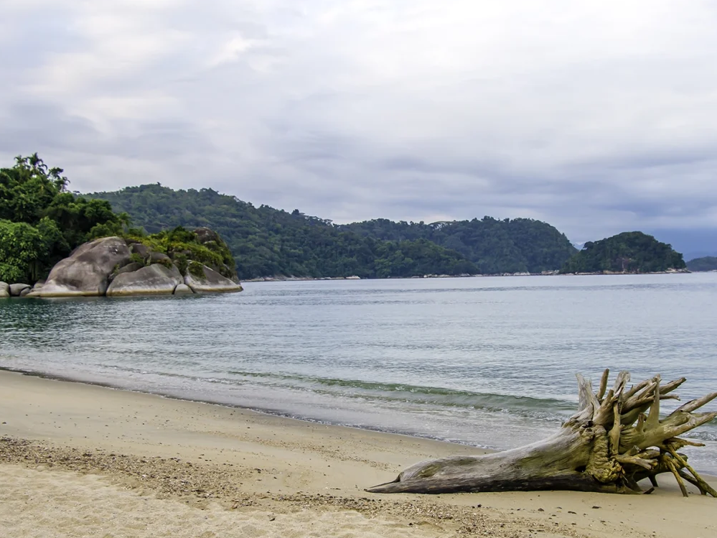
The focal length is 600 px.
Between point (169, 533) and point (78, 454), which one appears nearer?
point (169, 533)

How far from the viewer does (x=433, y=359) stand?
21.7m

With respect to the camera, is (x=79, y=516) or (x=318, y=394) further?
(x=318, y=394)

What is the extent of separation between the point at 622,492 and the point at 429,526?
9.67 ft

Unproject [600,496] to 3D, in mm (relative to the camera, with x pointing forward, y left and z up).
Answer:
(6765, -2750, -2589)

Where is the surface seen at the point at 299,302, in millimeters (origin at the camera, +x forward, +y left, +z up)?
(67266, 6633, -3820)

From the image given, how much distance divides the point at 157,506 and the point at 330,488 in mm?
1982

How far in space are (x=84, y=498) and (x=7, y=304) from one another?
185ft

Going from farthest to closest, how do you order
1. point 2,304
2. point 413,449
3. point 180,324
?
point 2,304 → point 180,324 → point 413,449

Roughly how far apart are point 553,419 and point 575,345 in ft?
47.3

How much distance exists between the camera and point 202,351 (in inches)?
941

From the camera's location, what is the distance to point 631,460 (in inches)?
265

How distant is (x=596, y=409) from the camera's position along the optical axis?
23.8 ft

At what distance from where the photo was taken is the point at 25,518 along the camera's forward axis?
5.11 meters

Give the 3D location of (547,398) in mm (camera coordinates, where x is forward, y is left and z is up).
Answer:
(14104, -4470, -3063)

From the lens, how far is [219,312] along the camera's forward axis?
161ft

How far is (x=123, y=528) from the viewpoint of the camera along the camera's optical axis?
5021 mm

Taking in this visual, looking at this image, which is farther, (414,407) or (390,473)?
(414,407)

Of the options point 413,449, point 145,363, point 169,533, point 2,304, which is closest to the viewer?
point 169,533

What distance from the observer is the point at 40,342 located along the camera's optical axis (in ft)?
85.9

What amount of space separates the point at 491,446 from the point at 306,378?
8.65 meters

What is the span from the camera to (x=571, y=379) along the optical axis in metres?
16.8

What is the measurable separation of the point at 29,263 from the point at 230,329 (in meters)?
55.4
